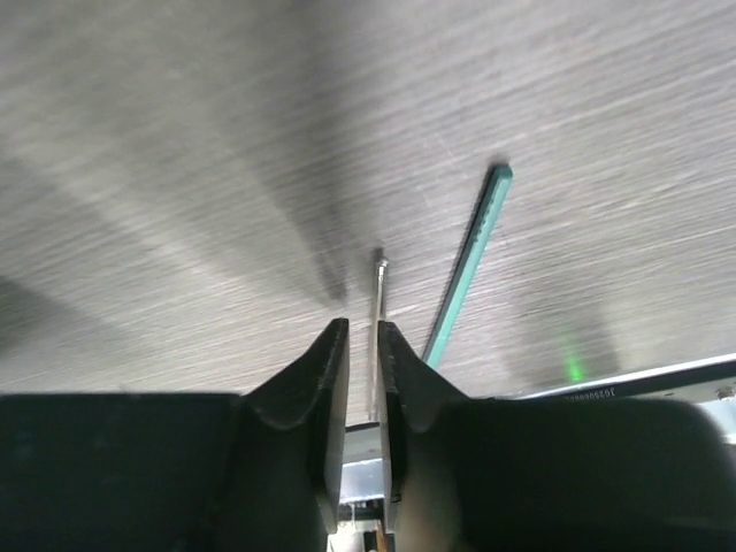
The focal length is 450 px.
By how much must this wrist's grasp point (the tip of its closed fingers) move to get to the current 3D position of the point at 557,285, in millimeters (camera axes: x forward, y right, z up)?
(7, 68, 14)

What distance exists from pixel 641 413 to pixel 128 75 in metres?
0.08

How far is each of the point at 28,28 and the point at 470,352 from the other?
0.18 metres

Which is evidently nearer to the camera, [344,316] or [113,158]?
[113,158]

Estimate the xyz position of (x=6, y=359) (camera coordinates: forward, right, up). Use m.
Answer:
(0.159, -0.130, -0.030)

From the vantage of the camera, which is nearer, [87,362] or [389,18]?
[389,18]

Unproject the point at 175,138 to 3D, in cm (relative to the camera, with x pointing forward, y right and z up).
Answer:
(8.5, -3.7, 2.6)

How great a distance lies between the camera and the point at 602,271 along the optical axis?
0.15 m

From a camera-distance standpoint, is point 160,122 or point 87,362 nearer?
point 160,122

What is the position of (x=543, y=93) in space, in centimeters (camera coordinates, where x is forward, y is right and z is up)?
(8.5, 3.3, 3.5)

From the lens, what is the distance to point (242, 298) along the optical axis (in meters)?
0.14

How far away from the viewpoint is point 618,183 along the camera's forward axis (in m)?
0.11

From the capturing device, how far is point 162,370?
184mm

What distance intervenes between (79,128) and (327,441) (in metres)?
0.07

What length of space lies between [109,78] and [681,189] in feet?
0.43

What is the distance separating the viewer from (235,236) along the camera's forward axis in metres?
0.11

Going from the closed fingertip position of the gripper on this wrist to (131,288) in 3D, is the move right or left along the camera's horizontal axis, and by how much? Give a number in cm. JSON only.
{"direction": "left", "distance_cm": 6.5}

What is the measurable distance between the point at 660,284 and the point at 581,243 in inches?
2.20

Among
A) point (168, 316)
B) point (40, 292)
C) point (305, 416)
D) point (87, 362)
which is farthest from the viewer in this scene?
point (87, 362)

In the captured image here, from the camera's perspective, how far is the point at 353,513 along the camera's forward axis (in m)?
1.04

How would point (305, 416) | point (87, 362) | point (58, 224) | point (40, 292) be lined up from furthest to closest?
point (87, 362), point (40, 292), point (58, 224), point (305, 416)

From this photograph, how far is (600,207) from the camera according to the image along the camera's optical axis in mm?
119

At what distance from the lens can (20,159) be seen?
8.5 cm

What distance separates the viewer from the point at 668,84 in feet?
0.28

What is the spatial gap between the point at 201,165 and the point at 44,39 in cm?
3.1

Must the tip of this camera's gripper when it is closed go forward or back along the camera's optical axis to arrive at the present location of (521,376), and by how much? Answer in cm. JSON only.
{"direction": "forward", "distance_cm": 10.2}

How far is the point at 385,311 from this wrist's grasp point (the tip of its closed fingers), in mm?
14
